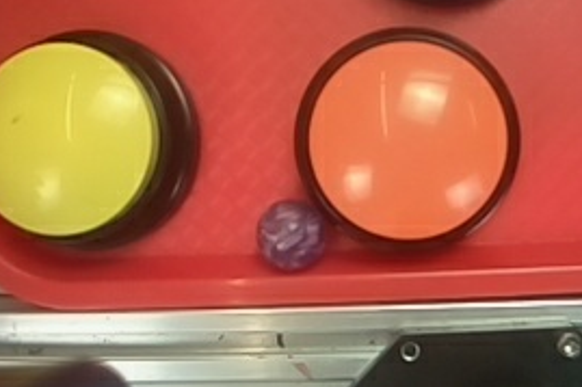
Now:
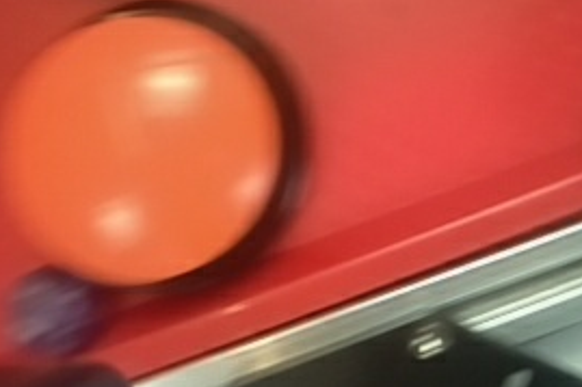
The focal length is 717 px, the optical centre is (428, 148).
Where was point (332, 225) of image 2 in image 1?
[513, 238]
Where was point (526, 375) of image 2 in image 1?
out of view
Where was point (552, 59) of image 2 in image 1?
out of view
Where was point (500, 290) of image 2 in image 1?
out of view
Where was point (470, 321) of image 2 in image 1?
out of view
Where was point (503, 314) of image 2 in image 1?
out of view
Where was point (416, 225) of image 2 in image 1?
[573, 258]
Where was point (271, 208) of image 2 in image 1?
[478, 213]
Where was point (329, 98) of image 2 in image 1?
[533, 143]
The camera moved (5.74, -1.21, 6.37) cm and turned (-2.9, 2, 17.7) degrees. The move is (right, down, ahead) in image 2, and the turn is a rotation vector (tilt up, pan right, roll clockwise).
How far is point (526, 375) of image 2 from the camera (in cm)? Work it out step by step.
Same point in image 1: out of view, so can't triangulate
Depth ~ 20.3 cm
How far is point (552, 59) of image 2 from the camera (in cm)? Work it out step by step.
Same point in image 1: out of view, so can't triangulate
Depth ~ 22.4 cm
